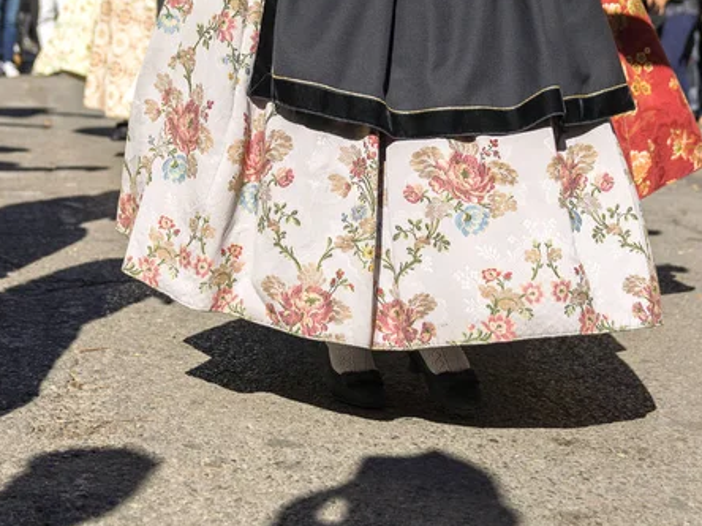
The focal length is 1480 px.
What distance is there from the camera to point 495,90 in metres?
3.12

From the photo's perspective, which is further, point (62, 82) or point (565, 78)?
point (62, 82)

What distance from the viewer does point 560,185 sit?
3.16 metres

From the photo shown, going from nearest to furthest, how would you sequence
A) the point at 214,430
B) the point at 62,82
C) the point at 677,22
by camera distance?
the point at 214,430
the point at 677,22
the point at 62,82

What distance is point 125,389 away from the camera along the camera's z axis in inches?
138

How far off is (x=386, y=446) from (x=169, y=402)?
571 millimetres

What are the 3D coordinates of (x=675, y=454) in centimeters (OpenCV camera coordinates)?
(70, 41, 319)

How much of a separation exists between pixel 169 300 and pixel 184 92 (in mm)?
1238

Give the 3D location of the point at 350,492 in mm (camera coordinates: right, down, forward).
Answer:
(-1, 440, 2847)

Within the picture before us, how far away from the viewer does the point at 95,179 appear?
7.23m

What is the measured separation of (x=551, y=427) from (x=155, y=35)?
51.9 inches

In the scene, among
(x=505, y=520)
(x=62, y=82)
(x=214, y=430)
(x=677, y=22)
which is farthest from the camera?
(x=62, y=82)

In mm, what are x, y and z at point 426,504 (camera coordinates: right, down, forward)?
(142, 458, 2800)

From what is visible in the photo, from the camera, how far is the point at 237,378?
3687 millimetres

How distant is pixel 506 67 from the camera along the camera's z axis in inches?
123

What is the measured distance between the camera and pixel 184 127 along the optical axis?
3.42 meters

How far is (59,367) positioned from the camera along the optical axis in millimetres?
3676

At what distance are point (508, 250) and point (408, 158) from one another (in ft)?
0.95

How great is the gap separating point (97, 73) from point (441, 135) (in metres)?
5.15

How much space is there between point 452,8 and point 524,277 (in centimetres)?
59

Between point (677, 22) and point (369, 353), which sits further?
point (677, 22)

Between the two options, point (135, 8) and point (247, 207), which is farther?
point (135, 8)

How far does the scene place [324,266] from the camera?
10.3 feet
